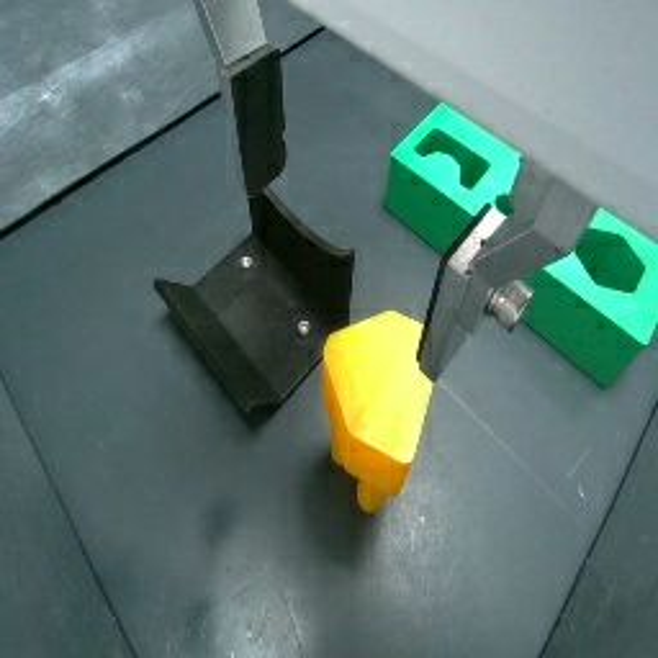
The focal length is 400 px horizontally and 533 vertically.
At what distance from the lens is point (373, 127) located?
463mm

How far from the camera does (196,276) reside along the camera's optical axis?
0.367 m

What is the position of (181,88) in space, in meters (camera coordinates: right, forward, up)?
(-0.161, 0.457, 0.207)

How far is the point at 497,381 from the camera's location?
0.323 metres

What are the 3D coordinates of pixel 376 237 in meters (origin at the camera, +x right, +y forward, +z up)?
(0.053, 0.389, 0.066)

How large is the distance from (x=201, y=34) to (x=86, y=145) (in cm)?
16.2

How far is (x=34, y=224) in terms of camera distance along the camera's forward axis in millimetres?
395

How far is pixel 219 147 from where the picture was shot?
44.5cm

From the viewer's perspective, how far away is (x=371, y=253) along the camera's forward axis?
0.380 metres

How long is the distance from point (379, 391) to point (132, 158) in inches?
14.59

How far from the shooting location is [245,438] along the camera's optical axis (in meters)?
0.302

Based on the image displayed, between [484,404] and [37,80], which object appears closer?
[484,404]

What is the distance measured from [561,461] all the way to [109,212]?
438 millimetres

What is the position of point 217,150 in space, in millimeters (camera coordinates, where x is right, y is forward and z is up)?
(-116, 444, 149)

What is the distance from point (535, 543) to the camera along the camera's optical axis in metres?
0.270

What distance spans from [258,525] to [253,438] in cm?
4.9

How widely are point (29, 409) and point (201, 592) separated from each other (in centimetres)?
17.9

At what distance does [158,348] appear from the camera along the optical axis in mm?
334

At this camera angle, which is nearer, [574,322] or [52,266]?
[574,322]

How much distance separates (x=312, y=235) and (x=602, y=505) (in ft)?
0.840

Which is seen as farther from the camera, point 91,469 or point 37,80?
point 37,80

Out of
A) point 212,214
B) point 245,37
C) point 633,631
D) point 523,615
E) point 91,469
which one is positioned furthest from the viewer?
point 212,214

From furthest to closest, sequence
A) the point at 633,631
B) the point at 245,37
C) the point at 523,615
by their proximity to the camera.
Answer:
the point at 523,615
the point at 633,631
the point at 245,37
